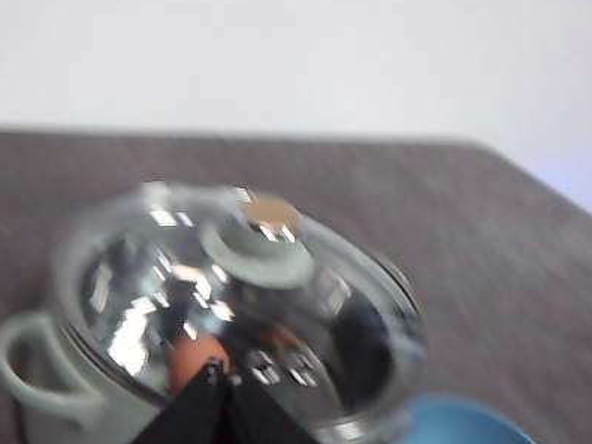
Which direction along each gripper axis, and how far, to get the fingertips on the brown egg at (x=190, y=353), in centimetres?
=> It's 2.2 cm left, 15.8 cm down and 28.7 cm forward.
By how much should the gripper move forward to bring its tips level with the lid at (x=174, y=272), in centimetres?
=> I'd say 33.6 cm.
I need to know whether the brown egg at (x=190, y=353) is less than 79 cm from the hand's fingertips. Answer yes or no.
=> Yes
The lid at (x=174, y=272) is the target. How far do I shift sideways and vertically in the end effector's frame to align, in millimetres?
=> In the gripper frame, pointing the fingers straight at the lid at (x=174, y=272) calls for a shift of 36 mm left and 120 mm down.
